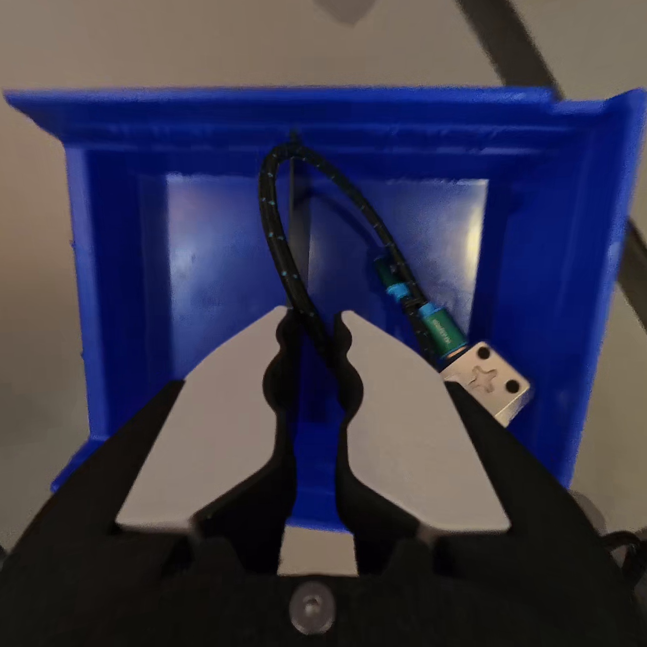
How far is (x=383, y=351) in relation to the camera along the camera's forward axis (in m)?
0.104

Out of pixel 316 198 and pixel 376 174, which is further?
pixel 316 198

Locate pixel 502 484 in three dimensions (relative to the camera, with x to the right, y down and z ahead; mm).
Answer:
(33, 30, 69)

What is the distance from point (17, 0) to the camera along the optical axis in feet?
0.904

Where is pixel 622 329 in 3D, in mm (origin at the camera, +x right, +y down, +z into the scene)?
(201, 5, 260)

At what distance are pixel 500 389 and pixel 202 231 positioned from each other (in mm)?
222

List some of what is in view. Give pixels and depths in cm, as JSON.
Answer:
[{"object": "blue bin", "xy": [598, 285], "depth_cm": 16.2}, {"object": "silver adapter block", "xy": [489, 383], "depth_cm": 18.7}]

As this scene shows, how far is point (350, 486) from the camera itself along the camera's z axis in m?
0.068

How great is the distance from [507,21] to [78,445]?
447 millimetres

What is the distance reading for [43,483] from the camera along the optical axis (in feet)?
1.106

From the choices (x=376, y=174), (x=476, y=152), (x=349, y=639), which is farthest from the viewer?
(x=376, y=174)

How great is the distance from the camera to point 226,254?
28.0cm

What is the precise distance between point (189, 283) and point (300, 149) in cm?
15.2

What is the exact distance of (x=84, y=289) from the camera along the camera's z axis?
0.245 meters

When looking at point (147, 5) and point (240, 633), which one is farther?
point (147, 5)

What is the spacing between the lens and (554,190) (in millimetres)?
196

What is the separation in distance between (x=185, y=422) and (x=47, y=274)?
30.3cm

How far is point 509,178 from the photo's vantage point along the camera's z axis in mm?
233
